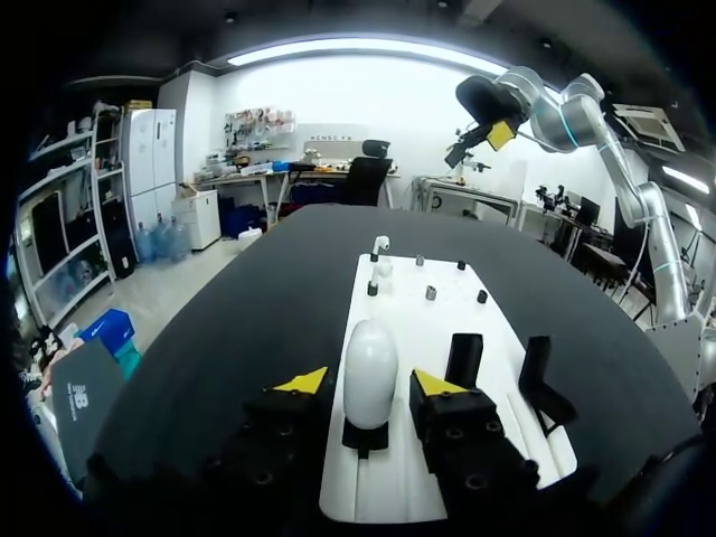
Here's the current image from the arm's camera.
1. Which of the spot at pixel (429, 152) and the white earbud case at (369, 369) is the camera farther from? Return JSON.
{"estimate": "spot at pixel (429, 152)"}
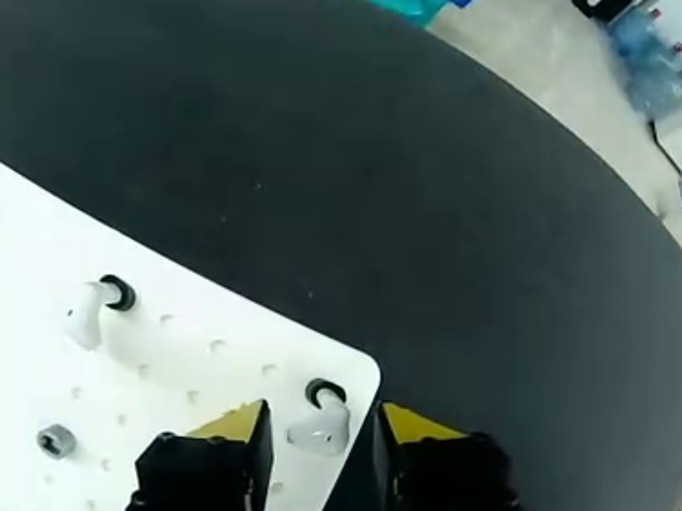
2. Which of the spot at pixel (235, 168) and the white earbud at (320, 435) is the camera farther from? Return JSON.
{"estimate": "spot at pixel (235, 168)"}
